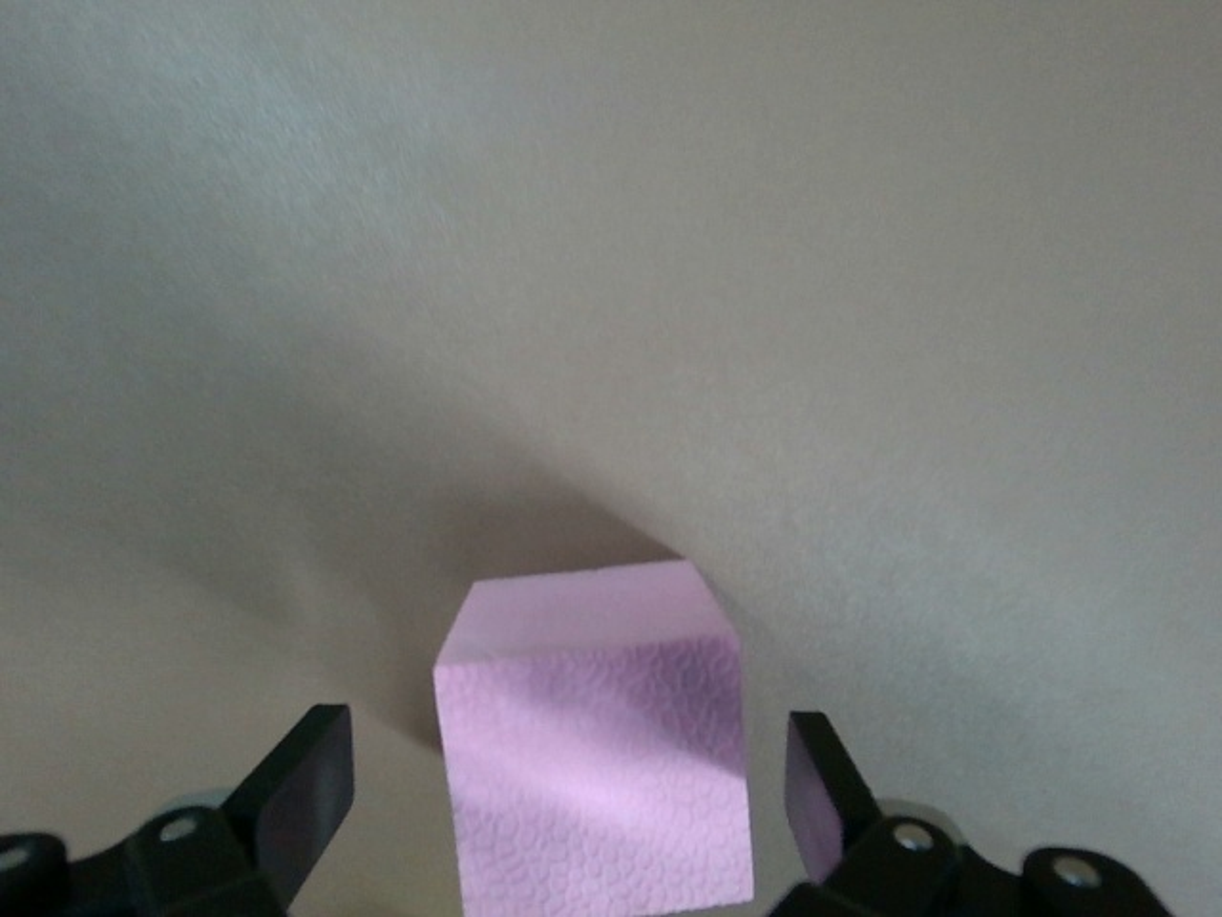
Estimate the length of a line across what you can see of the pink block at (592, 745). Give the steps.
Physical span ≈ 5.8 cm
Opposite edges: (445, 761), (741, 729)
Span in pixels = √((741 - 445)² + (761 - 729)²) = 298 px
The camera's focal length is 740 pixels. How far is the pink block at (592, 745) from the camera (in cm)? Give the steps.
Distance = focal length · physical span / span in pixels = 740 · 5.8 / 298 = 14.4 cm
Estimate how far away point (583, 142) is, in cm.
19.0
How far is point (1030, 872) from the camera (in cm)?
9.6
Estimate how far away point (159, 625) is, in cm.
20.0
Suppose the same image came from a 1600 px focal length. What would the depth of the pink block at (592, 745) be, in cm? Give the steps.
Distance = focal length · physical span / span in pixels = 1600 · 5.8 / 298 = 31.1 cm
